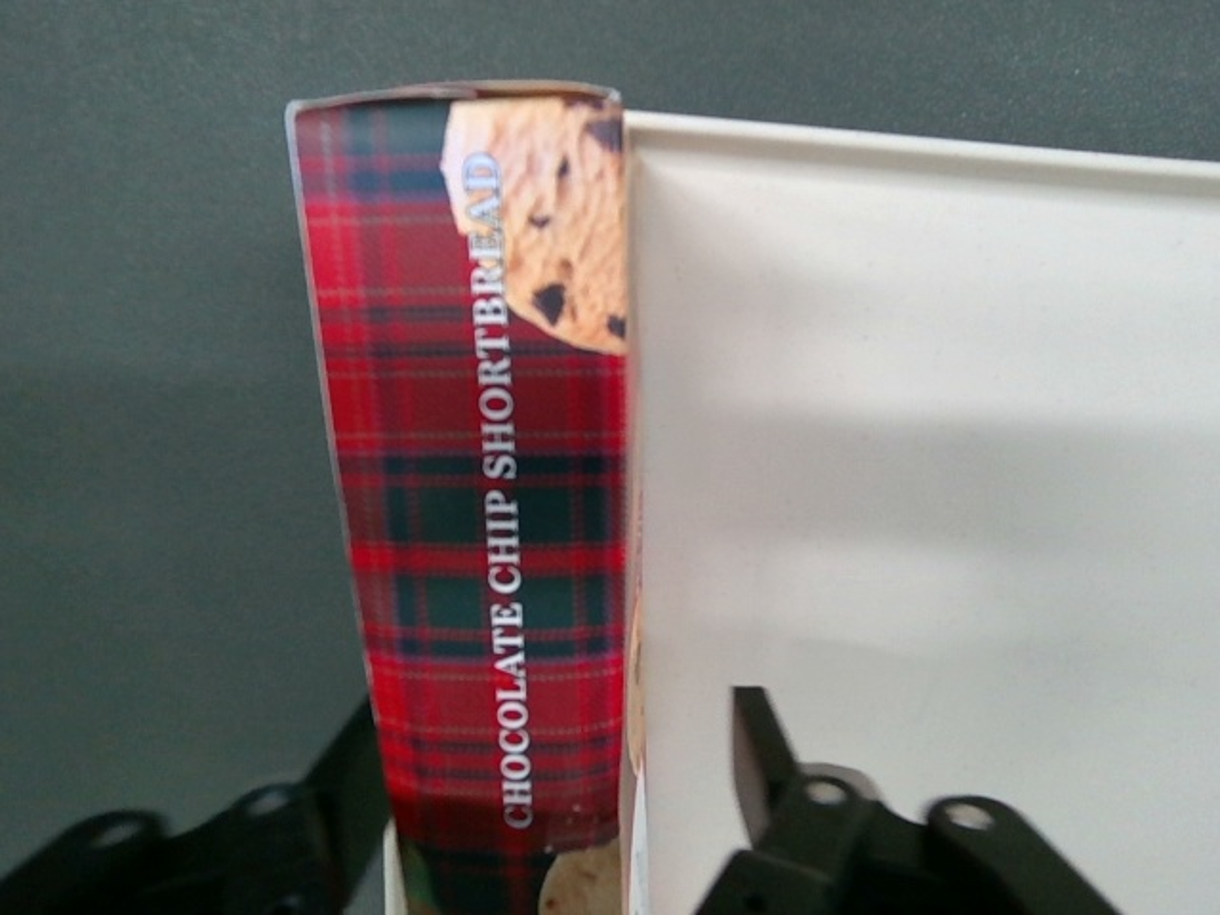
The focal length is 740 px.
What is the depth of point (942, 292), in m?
0.172
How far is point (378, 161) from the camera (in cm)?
9.9
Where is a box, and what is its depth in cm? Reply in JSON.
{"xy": [464, 204], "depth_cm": 10.0}
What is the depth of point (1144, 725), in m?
0.204
